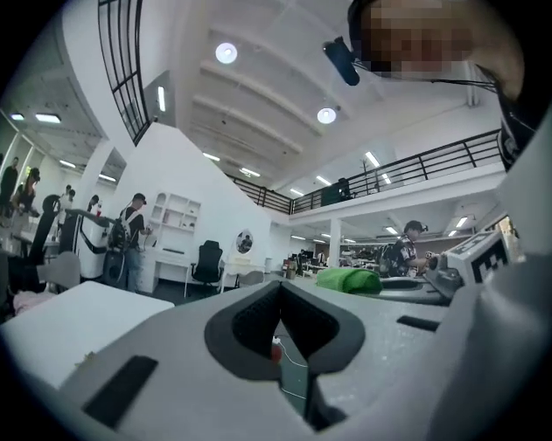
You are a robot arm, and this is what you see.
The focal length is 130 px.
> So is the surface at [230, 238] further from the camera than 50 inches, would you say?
Yep.
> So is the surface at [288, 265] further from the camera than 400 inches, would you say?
Nope.
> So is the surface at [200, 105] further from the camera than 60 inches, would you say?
Yep.
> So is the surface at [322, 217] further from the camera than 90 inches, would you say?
Yep.
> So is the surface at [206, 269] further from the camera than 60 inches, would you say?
Yep.
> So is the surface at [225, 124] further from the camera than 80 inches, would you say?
Yep.
